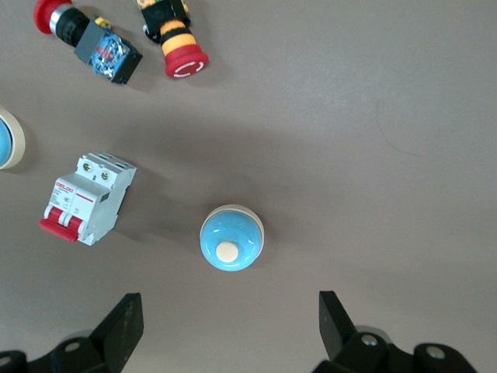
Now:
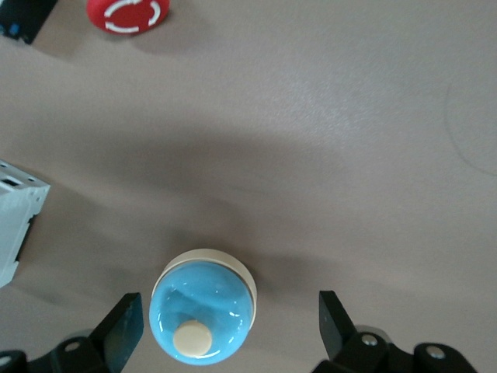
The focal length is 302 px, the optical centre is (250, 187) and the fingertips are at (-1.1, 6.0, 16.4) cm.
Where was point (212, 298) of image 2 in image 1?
[237, 231]
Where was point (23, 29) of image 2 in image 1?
[124, 78]
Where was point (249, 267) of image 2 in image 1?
[259, 215]
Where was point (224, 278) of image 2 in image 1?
[244, 220]
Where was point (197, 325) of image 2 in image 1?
[229, 243]
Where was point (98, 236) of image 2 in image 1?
[165, 198]
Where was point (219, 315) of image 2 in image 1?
[242, 240]
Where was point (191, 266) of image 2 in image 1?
[224, 213]
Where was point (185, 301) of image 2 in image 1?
[221, 232]
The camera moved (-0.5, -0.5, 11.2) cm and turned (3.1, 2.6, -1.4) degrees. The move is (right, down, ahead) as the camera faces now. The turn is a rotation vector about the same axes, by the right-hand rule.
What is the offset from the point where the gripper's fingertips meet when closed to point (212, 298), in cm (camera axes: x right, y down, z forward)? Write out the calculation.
In image 1: (237, 231)
Lens distortion: small
With the camera's turn undone = (237, 231) rotated by (-3.1, -2.6, 1.4) degrees = (222, 247)
Parallax in y = 247 − 298 = -51 px
Pixels from centre = 247 − 187 = 60 px
Depth = (focal length × move down − pixels from centre × move ahead) ÷ parallax = (302 × (-0.5) − 60 × 11.2) ÷ (-51) = (-151 − 672) ÷ (-51) = -823 ÷ (-51) = 16.1 cm
Right of the camera = (x − centre x) × depth ÷ focal length = (212 − 250) × 16.1 ÷ 302 = -2.0 cm
Down from the camera = (y − centre y) × depth ÷ focal length = (298 − 187) × 16.1 ÷ 302 = 5.9 cm
Offset = (right, down, depth) − fingertips = (-2.0, 5.9, 16.1) − (-1.1, 6.0, 16.4) = (-0.9, -0.1, -0.3) cm
Between the fingers? yes
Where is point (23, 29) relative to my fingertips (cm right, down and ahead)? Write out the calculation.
In image 1: (124, 78)
Lens distortion: small
With the camera's turn undone = (124, 78) rotated by (-3.1, -2.6, 1.4) degrees = (113, 91)
Parallax in x = 113 − 23 = 90 px
Pixels from centre = 113 − 250 = -137 px
Depth = (focal length × move right − pixels from centre × move ahead) ÷ parallax = (302 × (-0.5) − (-137) × 11.2) ÷ 90 = (-151 − (-1534.4)) ÷ 90 = 1383.4 ÷ 90 = 15.4 cm
Right of the camera = (x − centre x) × depth ÷ focal length = (23 − 250) × 15.4 ÷ 302 = -11.6 cm
Down from the camera = (y − centre y) × depth ÷ focal length = (29 − 187) × 15.4 ÷ 302 = -8.1 cm
Offset = (right, down, depth) − fingertips = (-11.6, -8.1, 15.4) − (-1.1, 6.0, 16.4) = (-10.5, -14.1, -1.0) cm
Between the fingers? no
